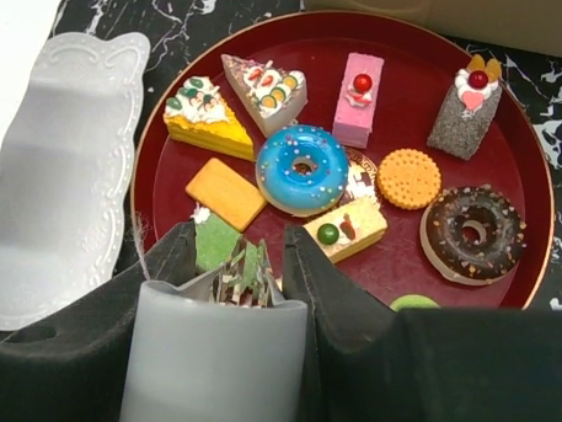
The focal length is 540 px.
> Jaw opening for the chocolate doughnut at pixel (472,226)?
~6.6 centimeters.
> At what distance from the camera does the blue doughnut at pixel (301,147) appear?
~39.0 centimeters.
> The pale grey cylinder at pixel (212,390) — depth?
~7.1 centimeters.
